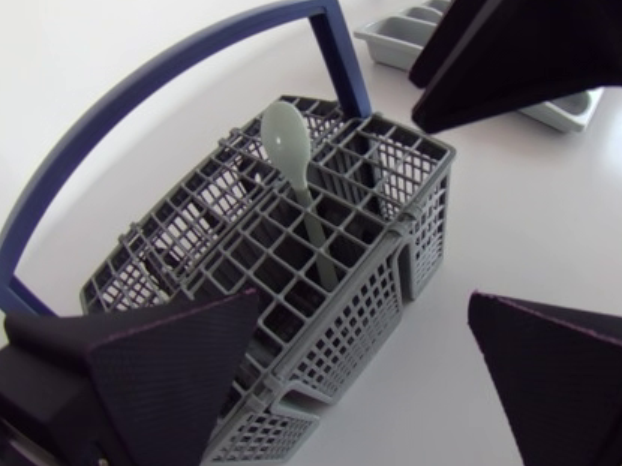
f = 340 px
**Question:** depth from camera for the surface at x=185, y=56
In centimetres, please. Just the number.
**Answer:** 11.5

**Question:** Please compare the surface at x=436, y=218 and the surface at x=586, y=75 and say which is nearer to the camera.
**Answer:** surface at x=586, y=75

**Question:** Tell me how far into the scene the surface at x=352, y=310 sits, measured from the camera. In centimetres, please. Just the number.
**Answer:** 17.2

**Question:** Let me check the distance from the surface at x=273, y=256 to the surface at x=272, y=210. In centimetres, please. Just the number.
**Answer:** 2.8

**Question:** Which one's nearer, the surface at x=397, y=35 or the surface at x=272, y=210?
**Answer:** surface at x=272, y=210

**Question:** Depth of the surface at x=273, y=256 from the viewer? In centimetres, please. Just the number.
**Answer:** 16.6

